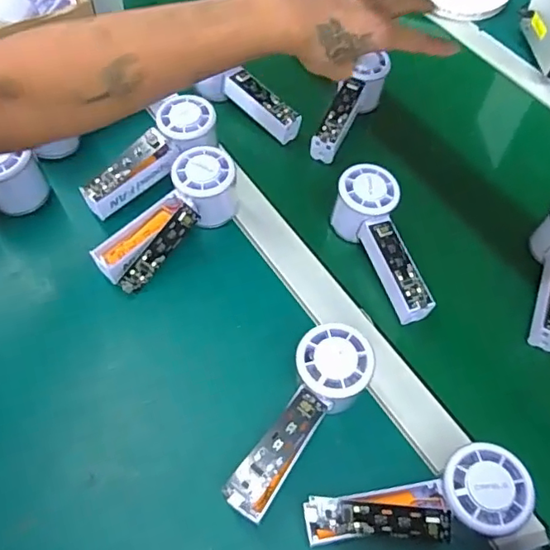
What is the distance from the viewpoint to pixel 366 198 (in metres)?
0.490

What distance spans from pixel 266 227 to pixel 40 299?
22.2cm

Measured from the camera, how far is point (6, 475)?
15.55 inches

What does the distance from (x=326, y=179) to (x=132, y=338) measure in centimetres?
27.4

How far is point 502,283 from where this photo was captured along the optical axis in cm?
52.6

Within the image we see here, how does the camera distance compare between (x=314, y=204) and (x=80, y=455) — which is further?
(x=314, y=204)

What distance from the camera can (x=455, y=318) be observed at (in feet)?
1.750

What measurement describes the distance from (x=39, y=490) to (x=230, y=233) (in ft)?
0.884

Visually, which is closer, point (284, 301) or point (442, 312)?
point (284, 301)

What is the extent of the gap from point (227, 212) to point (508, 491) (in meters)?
0.340

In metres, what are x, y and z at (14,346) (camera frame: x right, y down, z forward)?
(-0.221, 0.061, 0.460)

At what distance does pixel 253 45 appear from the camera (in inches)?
16.47

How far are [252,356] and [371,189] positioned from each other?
18.7 cm

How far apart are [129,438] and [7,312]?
16.8 centimetres

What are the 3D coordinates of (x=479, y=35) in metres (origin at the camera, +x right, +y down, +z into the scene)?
(0.297, -0.348, 0.770)

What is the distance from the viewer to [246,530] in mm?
376

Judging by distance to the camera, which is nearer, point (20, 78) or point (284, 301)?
point (20, 78)

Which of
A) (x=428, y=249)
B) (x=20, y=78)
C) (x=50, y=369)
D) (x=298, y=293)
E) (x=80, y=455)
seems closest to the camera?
(x=20, y=78)

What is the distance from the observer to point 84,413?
1.388 ft

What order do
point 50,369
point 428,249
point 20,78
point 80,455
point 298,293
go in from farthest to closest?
point 428,249 → point 298,293 → point 50,369 → point 80,455 → point 20,78

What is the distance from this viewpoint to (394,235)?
19.36 inches

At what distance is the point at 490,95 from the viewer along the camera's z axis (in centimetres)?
84.2

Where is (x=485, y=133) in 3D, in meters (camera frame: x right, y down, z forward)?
(0.347, -0.233, 0.874)
